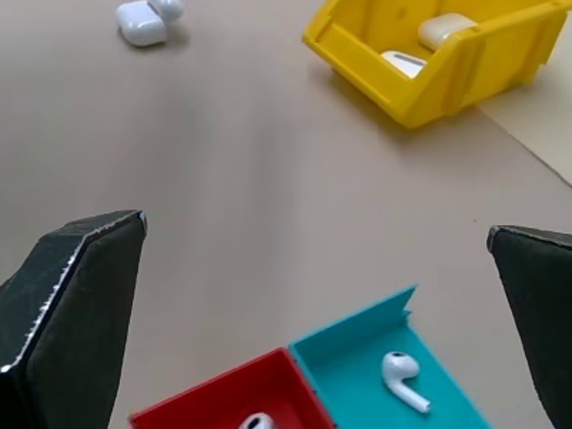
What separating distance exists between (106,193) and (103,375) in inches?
11.54

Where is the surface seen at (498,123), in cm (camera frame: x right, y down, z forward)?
(16.1, -7.0, 43.0)

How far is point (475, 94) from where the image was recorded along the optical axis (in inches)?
17.04

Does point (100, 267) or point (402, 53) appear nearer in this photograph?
point (100, 267)

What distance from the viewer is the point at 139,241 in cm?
10.0

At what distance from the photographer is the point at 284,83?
45.1 centimetres

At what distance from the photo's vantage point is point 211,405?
0.796ft

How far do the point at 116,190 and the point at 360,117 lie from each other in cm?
18.5

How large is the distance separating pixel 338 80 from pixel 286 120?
70 millimetres

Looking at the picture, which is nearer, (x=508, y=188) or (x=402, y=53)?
(x=508, y=188)

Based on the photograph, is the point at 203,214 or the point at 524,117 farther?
the point at 524,117

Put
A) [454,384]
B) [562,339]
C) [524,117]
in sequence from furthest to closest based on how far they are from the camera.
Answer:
[524,117] → [454,384] → [562,339]

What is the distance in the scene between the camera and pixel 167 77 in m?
0.448

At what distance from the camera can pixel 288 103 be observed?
433 mm

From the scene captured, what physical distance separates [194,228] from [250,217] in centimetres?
3.5

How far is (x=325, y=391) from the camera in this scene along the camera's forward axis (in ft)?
0.864

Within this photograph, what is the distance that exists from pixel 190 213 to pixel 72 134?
115mm

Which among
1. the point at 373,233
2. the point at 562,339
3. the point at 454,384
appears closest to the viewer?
the point at 562,339

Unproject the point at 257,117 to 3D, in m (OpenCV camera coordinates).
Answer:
(-0.021, -0.072, 0.417)

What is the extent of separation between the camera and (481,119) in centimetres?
43.4

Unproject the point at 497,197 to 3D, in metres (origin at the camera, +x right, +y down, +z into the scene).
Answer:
(0.139, -0.011, 0.374)

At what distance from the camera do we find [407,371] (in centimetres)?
26.6

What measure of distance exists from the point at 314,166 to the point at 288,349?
164 mm
